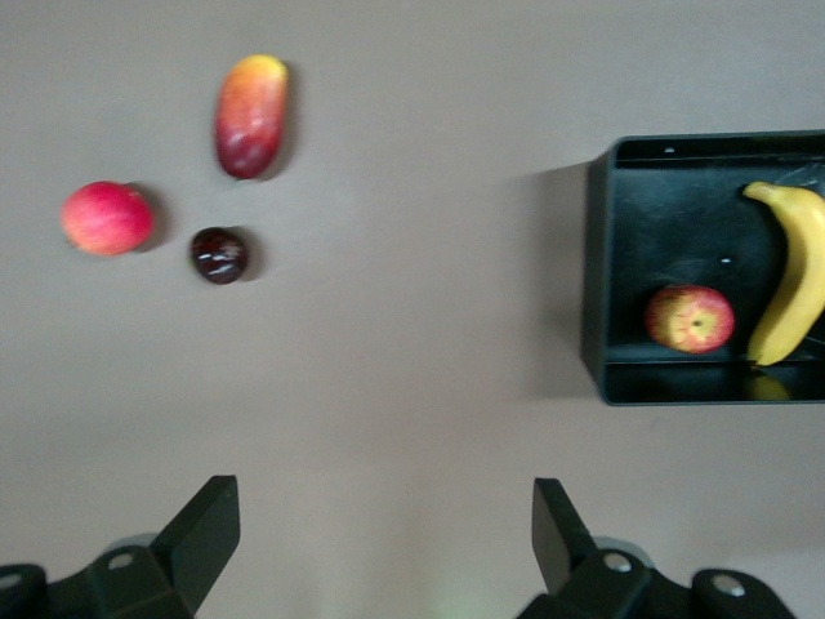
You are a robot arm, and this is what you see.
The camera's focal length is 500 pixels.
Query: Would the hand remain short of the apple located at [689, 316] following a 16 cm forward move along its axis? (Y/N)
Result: Y
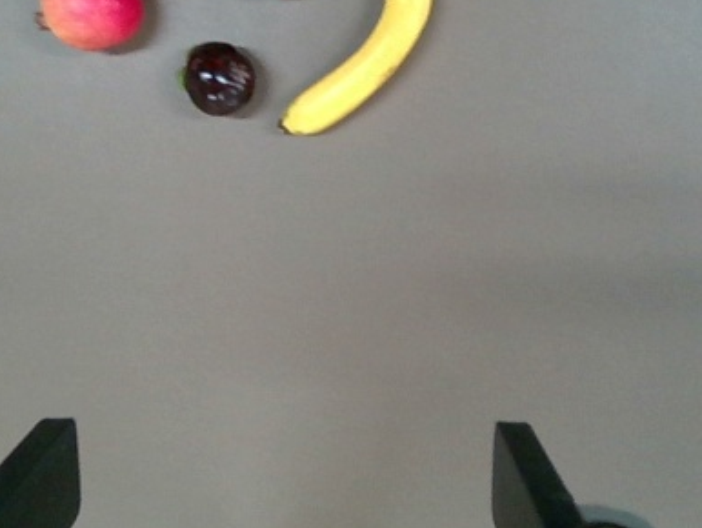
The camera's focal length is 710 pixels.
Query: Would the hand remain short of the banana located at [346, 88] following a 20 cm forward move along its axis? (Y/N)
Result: Y
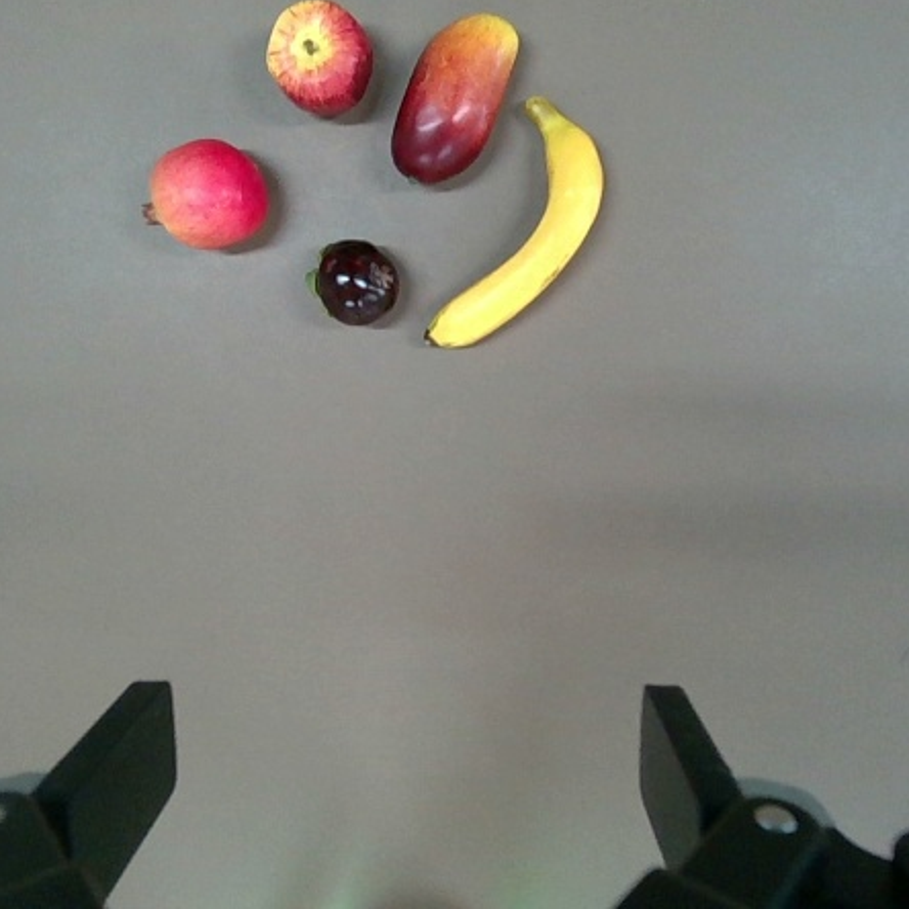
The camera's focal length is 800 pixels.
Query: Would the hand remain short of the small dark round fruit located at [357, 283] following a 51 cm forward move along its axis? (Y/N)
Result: N
